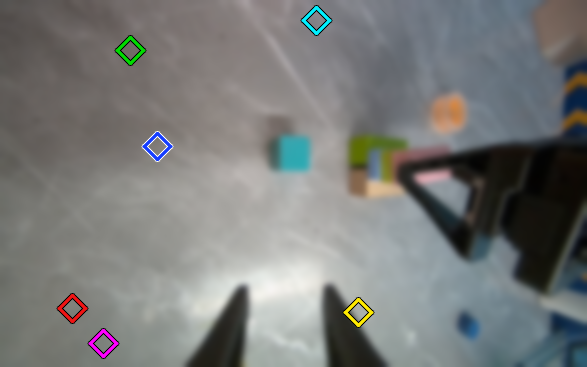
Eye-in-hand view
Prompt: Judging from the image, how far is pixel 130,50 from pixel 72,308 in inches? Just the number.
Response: 7.6

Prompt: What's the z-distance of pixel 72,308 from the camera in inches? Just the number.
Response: 6.2

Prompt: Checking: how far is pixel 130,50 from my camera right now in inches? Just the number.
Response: 6.5

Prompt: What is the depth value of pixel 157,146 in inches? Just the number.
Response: 6.8

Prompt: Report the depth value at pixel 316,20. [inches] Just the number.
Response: 8.8

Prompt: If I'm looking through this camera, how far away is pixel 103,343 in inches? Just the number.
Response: 6.5

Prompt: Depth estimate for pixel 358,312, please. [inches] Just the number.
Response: 10.3

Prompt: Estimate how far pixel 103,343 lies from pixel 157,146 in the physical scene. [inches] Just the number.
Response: 6.1

